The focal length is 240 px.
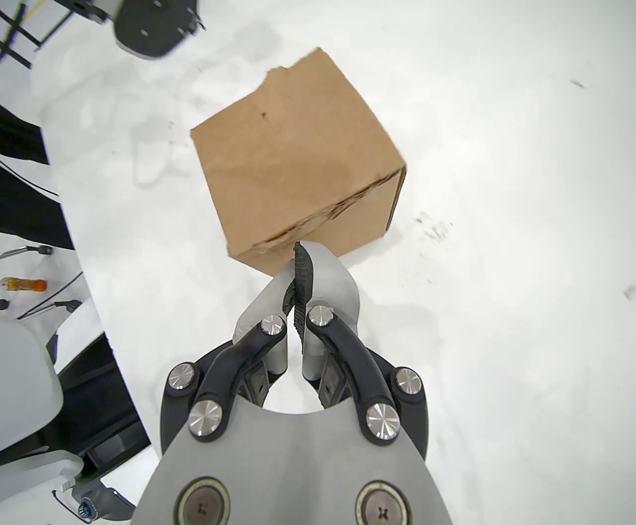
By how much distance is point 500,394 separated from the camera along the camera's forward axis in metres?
0.140

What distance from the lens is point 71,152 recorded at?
0.882 ft

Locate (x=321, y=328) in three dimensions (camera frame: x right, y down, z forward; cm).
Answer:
(0.7, 2.4, 8.3)

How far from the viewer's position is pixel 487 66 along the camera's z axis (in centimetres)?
17.0

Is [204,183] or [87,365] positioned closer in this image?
[204,183]

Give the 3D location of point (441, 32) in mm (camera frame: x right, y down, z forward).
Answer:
(121, -193, 182)

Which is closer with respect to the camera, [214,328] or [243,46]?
[214,328]

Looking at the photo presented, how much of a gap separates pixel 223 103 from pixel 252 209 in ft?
0.577

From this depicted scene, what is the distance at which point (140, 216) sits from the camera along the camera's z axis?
226 mm

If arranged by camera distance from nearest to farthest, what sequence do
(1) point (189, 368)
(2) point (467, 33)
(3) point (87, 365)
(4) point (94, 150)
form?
(1) point (189, 368), (2) point (467, 33), (4) point (94, 150), (3) point (87, 365)

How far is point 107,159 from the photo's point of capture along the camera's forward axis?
0.822 feet

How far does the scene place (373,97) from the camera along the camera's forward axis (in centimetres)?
18.8

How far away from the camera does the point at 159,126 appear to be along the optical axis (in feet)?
0.775

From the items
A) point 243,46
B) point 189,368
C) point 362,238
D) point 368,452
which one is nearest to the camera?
point 368,452

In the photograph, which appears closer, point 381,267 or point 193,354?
point 381,267

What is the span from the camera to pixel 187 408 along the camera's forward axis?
66mm

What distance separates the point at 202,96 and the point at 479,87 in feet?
0.799

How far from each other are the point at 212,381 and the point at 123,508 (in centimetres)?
90.1

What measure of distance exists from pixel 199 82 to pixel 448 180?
24.9cm

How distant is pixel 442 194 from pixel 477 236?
0.037 metres

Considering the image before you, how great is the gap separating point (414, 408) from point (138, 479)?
79.5 centimetres

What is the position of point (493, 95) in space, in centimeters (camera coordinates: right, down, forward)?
(14.8, -12.6, 16.6)

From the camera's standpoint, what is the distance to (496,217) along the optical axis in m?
0.155
